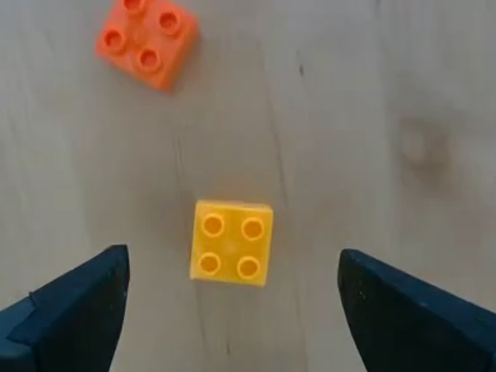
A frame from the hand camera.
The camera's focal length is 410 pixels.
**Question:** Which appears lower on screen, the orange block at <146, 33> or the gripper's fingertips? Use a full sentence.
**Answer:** In the frame, the gripper's fingertips appear lower than the orange block at <146, 33>.

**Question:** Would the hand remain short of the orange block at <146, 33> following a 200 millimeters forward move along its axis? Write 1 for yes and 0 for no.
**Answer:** 0

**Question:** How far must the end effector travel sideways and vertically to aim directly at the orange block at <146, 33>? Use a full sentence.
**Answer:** To center the orange block at <146, 33> on the tool axis, the gripper moves 30 millimeters to the left and 63 millimeters up.

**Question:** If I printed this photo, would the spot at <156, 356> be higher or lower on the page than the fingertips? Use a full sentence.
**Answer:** The spot at <156, 356> is lower in the photo.

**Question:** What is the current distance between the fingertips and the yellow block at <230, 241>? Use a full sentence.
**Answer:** From the fingertips, the distance to the yellow block at <230, 241> comes to 56 millimeters.

